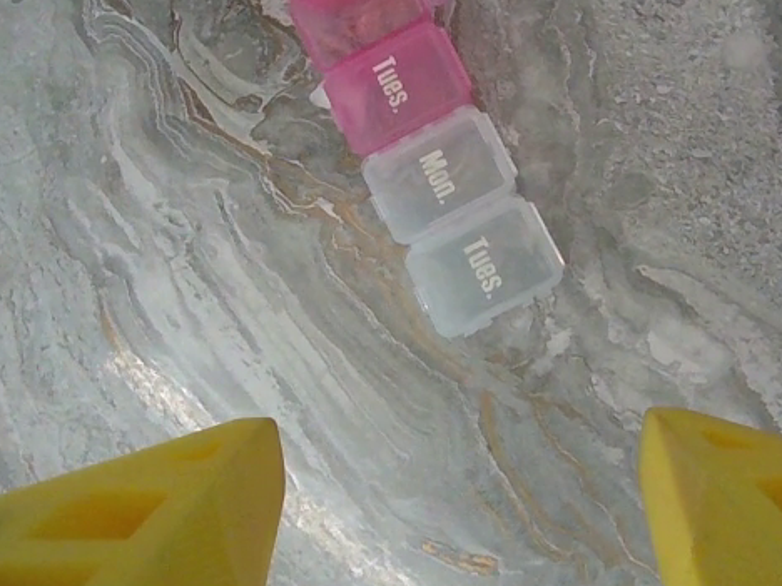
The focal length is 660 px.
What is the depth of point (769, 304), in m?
0.191
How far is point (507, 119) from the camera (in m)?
0.208
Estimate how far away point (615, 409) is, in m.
0.194
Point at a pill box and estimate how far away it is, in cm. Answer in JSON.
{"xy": [475, 271], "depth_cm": 18.2}
